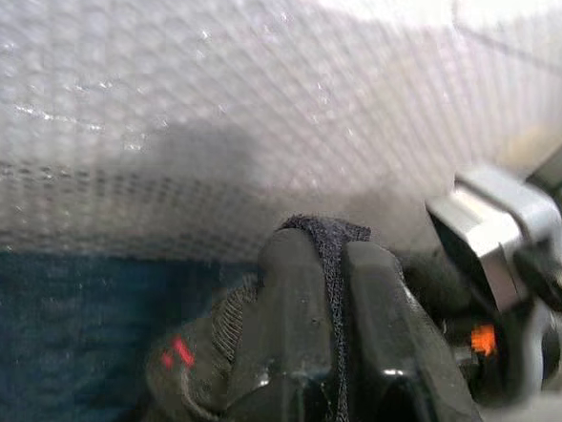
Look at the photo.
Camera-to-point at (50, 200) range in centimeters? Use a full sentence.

The point at (50, 200) lies at roughly 17.5 cm from the camera.

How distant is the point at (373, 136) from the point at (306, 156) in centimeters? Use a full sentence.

The direct distance between the point at (306, 156) and the point at (373, 136) works out to 3.7 cm.

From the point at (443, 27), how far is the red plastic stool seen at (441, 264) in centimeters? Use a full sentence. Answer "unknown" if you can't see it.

unknown

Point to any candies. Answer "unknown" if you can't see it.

unknown

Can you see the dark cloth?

Yep

